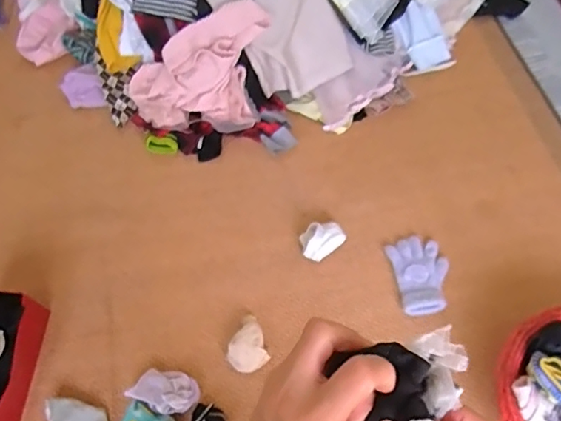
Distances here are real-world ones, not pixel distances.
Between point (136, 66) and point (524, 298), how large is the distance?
3.088 feet

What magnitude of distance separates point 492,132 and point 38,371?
0.986 m

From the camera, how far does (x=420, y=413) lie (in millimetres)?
301

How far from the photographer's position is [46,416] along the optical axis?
82.7 centimetres

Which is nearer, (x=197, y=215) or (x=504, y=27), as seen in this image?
(x=197, y=215)

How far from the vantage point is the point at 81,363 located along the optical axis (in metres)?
0.884

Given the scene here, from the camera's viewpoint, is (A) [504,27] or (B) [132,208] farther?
(A) [504,27]

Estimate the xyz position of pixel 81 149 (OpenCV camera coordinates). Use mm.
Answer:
(-444, -137, 1104)

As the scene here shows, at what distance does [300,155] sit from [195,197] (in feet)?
0.773

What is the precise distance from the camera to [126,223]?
100.2cm

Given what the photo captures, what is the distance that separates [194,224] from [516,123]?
2.278ft

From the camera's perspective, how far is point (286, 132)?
3.458ft

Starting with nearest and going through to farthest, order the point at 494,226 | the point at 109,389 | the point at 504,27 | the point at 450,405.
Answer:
the point at 450,405
the point at 109,389
the point at 494,226
the point at 504,27

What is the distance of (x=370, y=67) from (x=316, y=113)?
152 millimetres

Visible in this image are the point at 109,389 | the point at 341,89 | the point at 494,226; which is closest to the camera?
the point at 109,389

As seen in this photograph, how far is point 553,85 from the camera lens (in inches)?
43.02

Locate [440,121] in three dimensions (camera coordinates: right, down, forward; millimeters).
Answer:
(338, -188, 1062)

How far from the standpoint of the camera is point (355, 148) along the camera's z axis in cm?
104.2

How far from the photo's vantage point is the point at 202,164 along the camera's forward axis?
105.8cm

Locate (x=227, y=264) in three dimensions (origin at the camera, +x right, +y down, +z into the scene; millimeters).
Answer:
(-102, 104, 964)

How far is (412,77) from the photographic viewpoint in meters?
1.106

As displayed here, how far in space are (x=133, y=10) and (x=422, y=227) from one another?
2.576 feet
